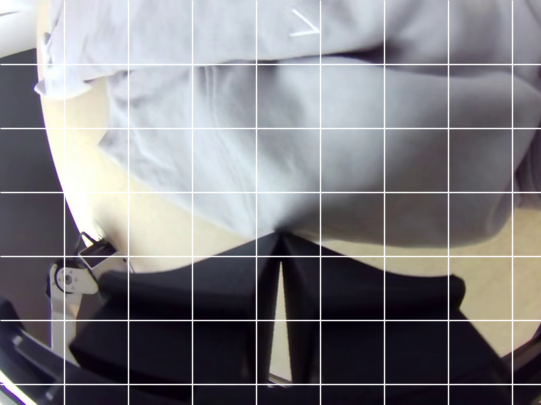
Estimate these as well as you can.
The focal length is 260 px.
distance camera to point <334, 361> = 33 millimeters
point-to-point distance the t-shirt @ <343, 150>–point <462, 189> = 47 millimeters
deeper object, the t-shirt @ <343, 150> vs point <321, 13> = the t-shirt @ <343, 150>
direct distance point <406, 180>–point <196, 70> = 102 millimeters
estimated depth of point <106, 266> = 324 millimeters
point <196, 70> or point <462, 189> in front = point <462, 189>
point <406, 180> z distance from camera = 80 millimeters
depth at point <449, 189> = 75 millimeters
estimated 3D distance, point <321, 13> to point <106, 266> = 402 millimeters
